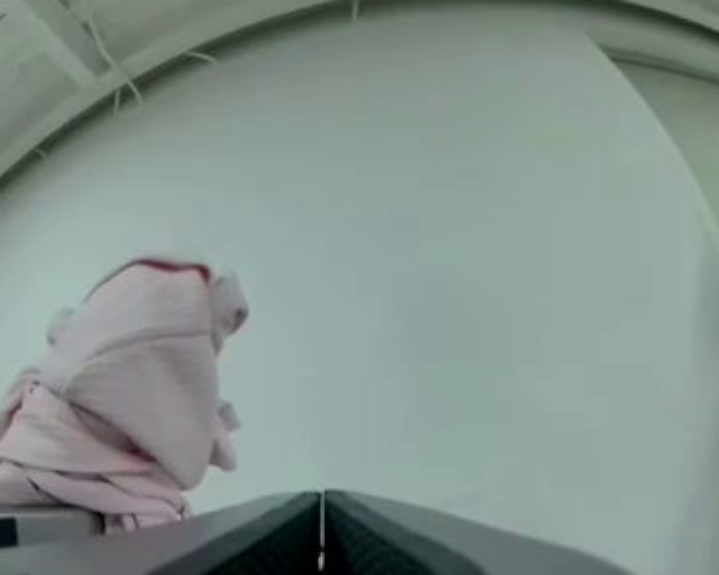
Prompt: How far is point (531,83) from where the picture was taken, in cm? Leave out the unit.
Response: 87.8

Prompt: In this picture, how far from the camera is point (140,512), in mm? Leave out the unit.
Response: 103

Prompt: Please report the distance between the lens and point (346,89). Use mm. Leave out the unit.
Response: 921

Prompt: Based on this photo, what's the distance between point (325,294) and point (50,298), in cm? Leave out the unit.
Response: 105.2

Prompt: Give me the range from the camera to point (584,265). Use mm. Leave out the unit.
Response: 678

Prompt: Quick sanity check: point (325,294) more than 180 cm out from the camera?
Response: Nope.

